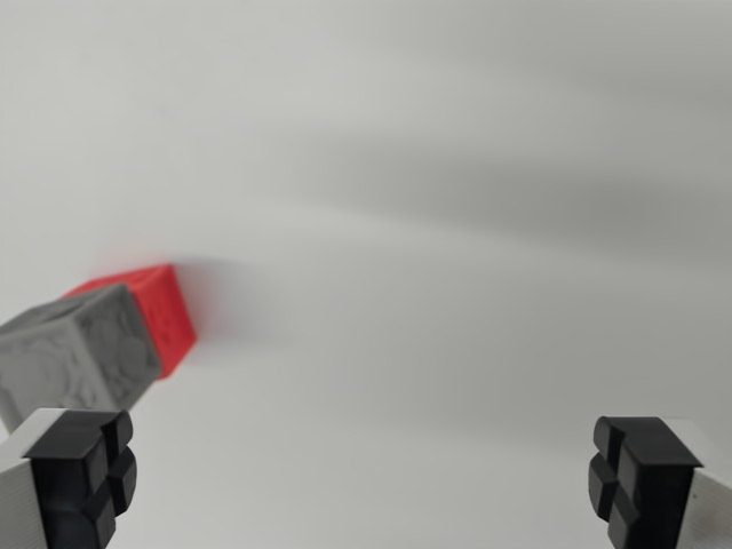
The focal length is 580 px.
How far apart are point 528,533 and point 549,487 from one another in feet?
0.13

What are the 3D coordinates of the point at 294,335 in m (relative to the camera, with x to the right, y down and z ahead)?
(-0.051, 0.037, 0.364)

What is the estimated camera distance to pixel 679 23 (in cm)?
31.1

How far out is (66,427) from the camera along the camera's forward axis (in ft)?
0.34

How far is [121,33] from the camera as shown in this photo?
31.7 centimetres

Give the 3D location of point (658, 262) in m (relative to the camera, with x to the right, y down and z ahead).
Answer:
(0.169, -0.008, 0.348)

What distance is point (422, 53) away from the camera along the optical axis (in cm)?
31.8

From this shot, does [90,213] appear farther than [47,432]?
Yes

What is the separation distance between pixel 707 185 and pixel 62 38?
37.0 cm

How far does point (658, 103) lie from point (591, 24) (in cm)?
5.7

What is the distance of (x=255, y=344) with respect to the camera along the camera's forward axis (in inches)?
14.42

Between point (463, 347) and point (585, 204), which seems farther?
point (463, 347)

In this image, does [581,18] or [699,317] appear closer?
[581,18]

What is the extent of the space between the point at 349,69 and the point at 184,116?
96mm

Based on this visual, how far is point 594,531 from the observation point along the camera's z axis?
40.2 cm

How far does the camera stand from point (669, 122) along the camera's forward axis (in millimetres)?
326

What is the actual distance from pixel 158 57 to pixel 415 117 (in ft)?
0.48

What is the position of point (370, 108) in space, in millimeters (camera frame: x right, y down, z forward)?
(-3, -95, 326)

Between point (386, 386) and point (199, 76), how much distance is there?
216 mm

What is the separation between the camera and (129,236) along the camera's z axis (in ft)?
1.14

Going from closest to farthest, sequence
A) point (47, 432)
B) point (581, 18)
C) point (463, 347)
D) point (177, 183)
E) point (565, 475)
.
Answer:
point (47, 432), point (581, 18), point (177, 183), point (463, 347), point (565, 475)

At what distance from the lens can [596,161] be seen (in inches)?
13.09

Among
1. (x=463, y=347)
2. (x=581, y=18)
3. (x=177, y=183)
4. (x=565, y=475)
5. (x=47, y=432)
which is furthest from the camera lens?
(x=565, y=475)
